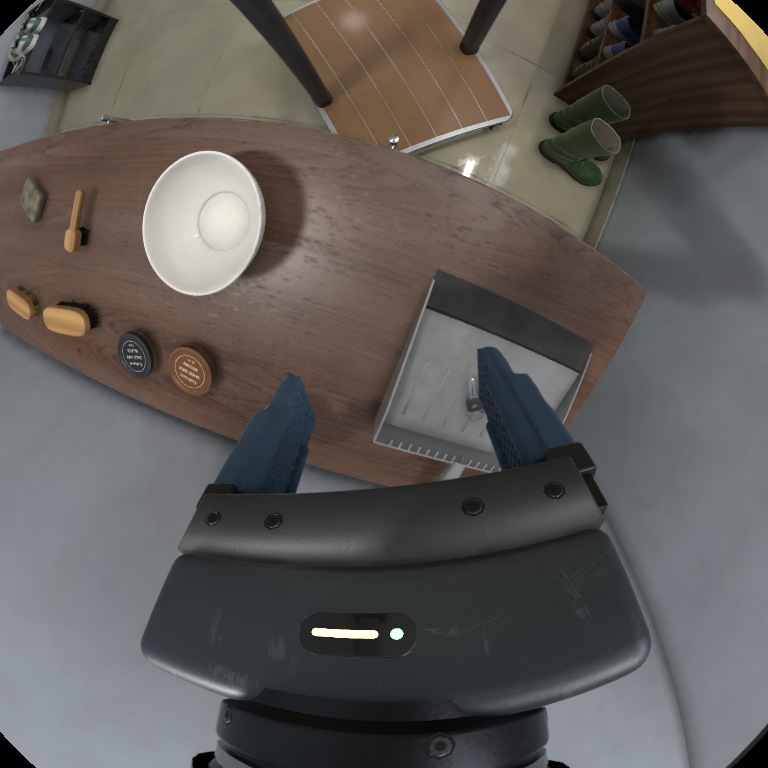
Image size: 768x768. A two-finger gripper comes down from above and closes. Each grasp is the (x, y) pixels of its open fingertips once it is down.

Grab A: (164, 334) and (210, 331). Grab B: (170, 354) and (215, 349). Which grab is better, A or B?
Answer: B

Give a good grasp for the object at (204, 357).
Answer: [[177, 341], [215, 389]]

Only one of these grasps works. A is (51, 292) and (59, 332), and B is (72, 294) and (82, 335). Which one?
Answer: B

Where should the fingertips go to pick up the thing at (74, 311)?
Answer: [[70, 290], [79, 338]]

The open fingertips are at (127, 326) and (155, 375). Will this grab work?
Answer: Yes

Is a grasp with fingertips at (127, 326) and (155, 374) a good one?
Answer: Yes

